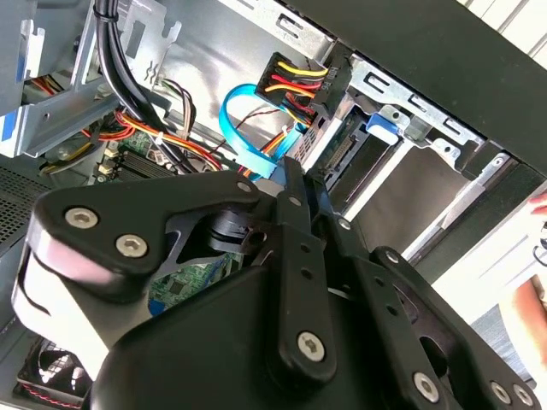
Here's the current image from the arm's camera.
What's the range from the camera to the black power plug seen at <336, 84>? 0.141 metres
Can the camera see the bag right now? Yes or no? no
